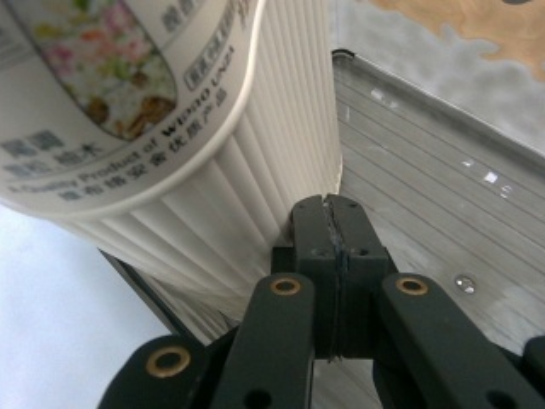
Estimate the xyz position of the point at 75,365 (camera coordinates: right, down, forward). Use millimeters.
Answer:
(-86, 70, 165)

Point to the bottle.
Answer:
(145, 111)

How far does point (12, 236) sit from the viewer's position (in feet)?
0.664

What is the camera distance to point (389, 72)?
200 millimetres

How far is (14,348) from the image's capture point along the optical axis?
0.570 feet

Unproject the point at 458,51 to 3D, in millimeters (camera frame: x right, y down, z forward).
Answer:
(82, -67, 158)

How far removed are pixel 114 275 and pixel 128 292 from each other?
0.48 inches

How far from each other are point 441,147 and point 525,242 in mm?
56

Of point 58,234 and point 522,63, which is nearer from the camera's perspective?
point 522,63

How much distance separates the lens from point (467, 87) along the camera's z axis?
168 mm

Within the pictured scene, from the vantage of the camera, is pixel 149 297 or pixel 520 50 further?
pixel 149 297

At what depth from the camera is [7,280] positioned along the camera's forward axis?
0.191 metres

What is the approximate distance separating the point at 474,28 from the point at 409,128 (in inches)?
2.07

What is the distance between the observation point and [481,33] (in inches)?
5.63

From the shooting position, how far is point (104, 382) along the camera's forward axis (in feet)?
0.522

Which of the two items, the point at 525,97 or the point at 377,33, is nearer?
the point at 525,97

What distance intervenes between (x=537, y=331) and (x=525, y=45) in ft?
0.356

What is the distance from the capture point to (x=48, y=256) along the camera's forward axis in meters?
0.192
